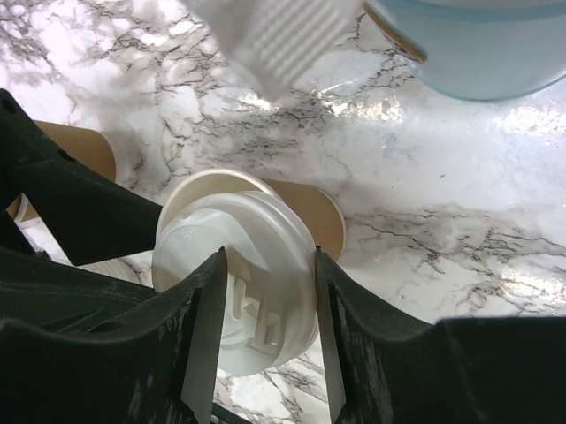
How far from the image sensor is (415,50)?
115mm

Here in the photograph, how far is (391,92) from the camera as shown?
205 mm

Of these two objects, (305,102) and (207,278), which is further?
(305,102)

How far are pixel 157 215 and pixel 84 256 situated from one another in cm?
5.3

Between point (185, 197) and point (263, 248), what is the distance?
0.061m

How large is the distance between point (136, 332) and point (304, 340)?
0.304 ft

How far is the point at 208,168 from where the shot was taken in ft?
0.905

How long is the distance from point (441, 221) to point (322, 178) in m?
0.079

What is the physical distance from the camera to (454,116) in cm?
19.2

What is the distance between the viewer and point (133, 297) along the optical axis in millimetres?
139

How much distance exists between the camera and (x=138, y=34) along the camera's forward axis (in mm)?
285

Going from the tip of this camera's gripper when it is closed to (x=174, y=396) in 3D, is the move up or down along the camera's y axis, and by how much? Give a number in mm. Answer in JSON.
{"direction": "down", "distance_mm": 20}

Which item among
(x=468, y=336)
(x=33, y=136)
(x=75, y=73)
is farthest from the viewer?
(x=75, y=73)

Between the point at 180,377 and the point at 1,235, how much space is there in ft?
0.550

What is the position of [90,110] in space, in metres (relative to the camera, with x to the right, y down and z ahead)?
(-0.185, -0.098, 0.327)

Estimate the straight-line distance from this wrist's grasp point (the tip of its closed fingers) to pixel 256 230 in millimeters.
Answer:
16

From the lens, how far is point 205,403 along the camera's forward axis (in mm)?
102

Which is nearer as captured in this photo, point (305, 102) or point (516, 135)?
point (516, 135)

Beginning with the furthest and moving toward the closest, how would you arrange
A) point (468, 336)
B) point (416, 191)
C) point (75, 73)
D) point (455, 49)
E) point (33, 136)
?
point (75, 73)
point (416, 191)
point (33, 136)
point (455, 49)
point (468, 336)

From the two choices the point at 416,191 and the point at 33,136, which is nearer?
the point at 33,136

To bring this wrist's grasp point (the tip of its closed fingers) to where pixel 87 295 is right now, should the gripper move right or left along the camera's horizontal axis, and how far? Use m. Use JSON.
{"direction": "left", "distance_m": 0.068}

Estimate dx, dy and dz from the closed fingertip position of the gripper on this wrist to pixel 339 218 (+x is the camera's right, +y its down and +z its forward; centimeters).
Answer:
(4.2, -1.7, 8.1)

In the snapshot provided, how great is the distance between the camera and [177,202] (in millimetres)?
180

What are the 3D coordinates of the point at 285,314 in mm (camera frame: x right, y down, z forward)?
(0, 40, 137)

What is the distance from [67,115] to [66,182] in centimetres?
21.1

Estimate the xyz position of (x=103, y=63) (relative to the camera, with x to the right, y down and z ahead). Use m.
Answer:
(-0.164, -0.136, 0.309)

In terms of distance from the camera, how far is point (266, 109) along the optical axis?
24.4 cm
